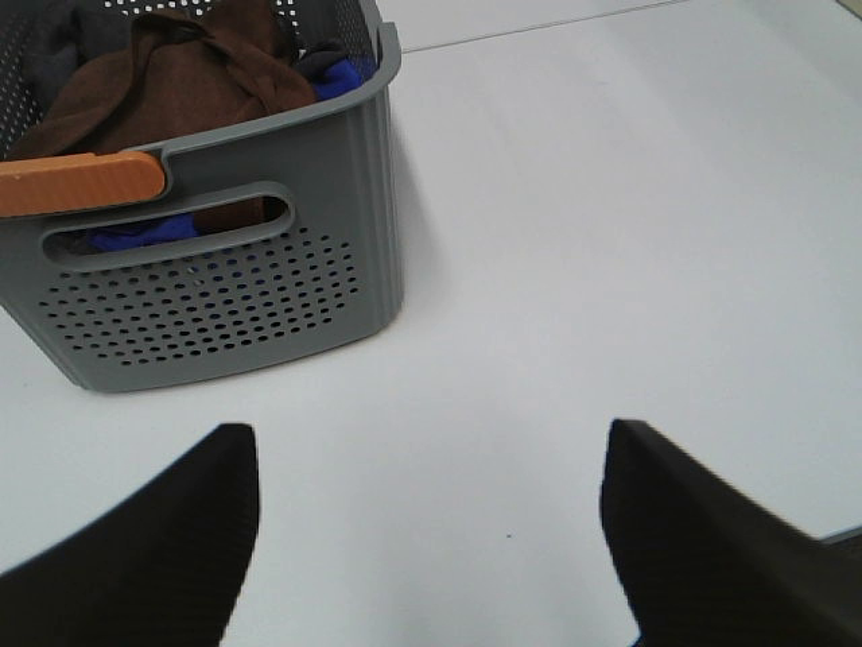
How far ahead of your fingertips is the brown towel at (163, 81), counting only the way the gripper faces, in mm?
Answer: 393 mm
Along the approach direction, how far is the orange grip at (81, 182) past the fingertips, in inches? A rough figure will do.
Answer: 7 in
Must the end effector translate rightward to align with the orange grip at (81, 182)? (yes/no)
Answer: no
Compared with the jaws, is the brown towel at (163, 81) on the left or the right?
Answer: left
